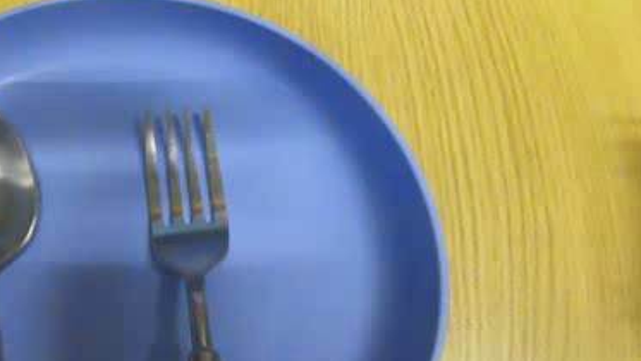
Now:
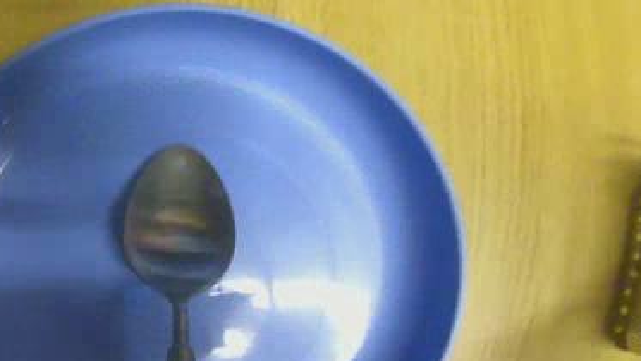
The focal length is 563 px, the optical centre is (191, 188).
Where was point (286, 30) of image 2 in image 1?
[205, 8]
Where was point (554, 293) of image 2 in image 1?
[588, 291]
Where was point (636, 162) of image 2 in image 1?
out of view
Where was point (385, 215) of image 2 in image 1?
[346, 183]
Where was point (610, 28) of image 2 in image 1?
[588, 14]
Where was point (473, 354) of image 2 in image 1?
out of view
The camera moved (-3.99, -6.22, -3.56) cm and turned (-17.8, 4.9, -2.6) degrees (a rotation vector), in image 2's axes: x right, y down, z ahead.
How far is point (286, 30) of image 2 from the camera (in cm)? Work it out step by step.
In image 1: (205, 8)
Lens distortion: too large to triangulate
Depth by eye: about 19.4 cm
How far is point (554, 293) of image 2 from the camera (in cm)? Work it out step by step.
In image 1: (588, 291)
Lens distortion: too large to triangulate
Depth by eye: about 22.4 cm
